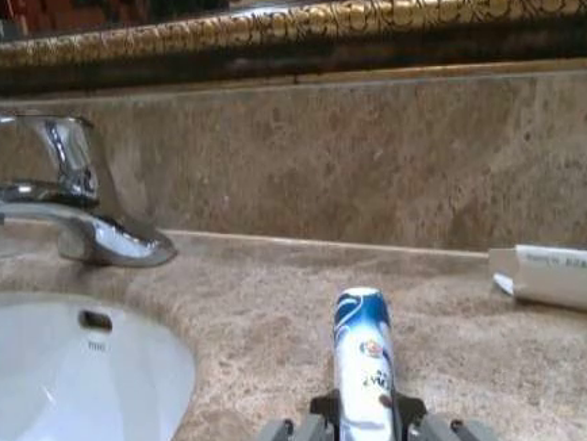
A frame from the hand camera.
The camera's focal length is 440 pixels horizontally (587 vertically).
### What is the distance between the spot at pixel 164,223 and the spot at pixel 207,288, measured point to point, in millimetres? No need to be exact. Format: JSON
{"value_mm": 166}

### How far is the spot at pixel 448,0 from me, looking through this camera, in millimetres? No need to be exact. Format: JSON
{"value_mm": 358}

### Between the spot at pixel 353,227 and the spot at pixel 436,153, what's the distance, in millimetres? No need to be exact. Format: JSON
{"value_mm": 100}

